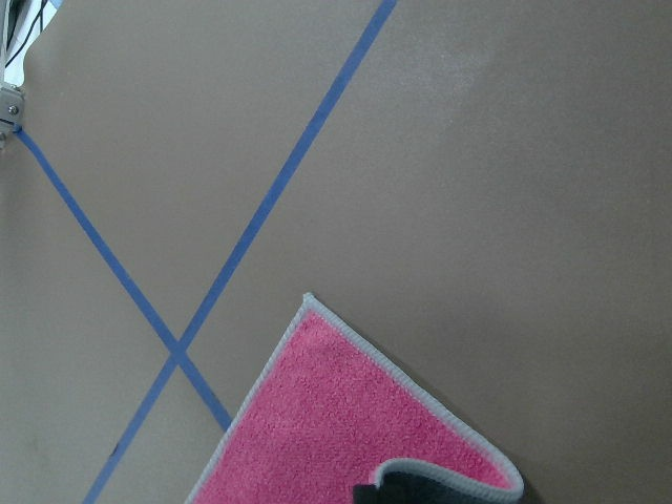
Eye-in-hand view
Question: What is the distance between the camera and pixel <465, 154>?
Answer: Around 23.9 centimeters

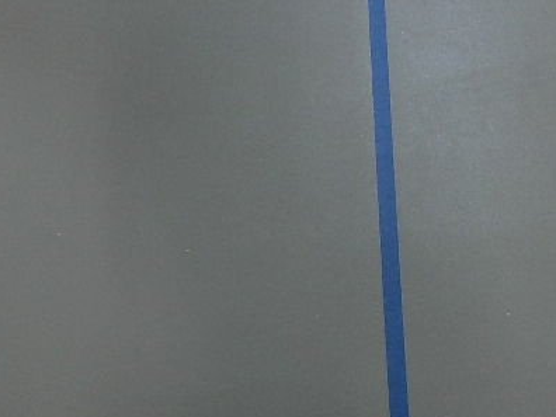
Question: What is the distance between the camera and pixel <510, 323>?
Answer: Around 33.2 centimeters

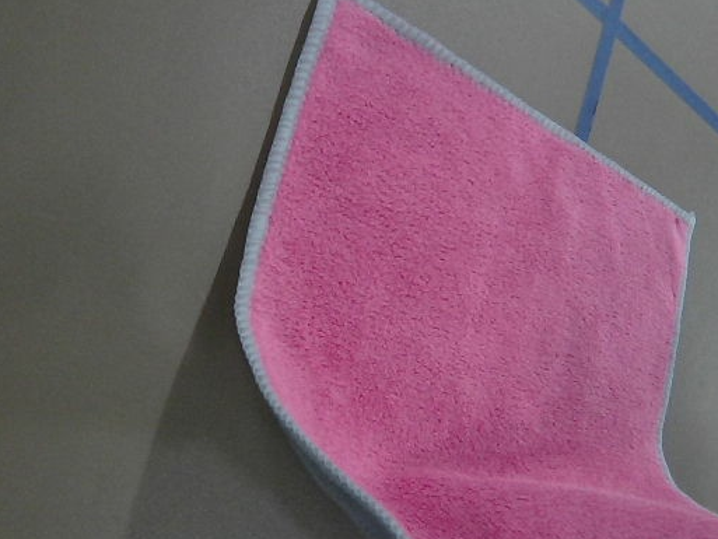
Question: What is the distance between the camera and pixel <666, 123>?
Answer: Around 34.7 centimeters

